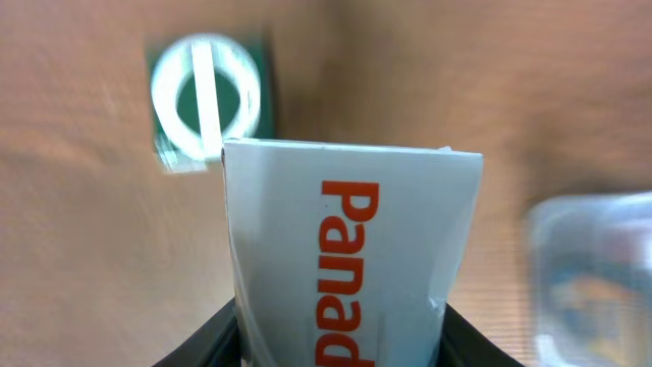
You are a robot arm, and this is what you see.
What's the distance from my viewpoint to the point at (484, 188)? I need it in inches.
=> 8.0 inches
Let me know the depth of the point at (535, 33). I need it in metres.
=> 0.206 metres
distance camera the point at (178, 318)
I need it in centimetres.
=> 19.5 centimetres
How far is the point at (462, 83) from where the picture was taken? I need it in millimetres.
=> 204 millimetres
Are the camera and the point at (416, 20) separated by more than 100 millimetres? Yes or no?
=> Yes
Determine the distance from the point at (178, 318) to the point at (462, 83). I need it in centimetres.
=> 22.3 centimetres
